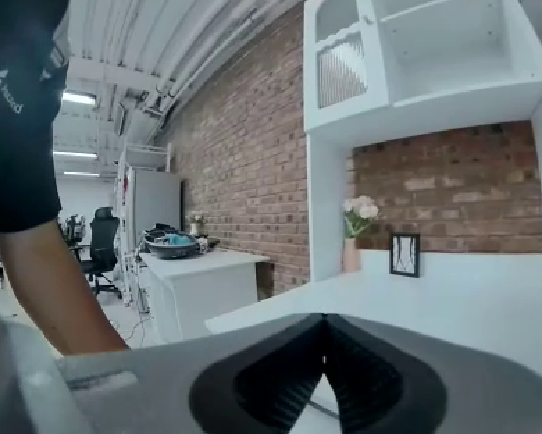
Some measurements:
Prompt: Could you tell me how far apart the brick wall at 255,157 and the surface at 487,56 really are?
Response: It's about 141.9 centimeters.

Prompt: Could you tell me how far apart the surface at 427,139 and the surface at 441,124 really are?
Response: It's about 14.2 centimeters.

Prompt: Could you tell me how far apart the surface at 210,121 and the surface at 507,124 really are?
Response: It's about 233.9 centimeters.

Prompt: Could you tell me how far apart the surface at 342,128 and the surface at 135,184 really are?
Response: It's about 233.6 centimeters.

Prompt: I need to know: is the brick wall at 255,157 over 100 centimeters from the camera?
Response: Yes

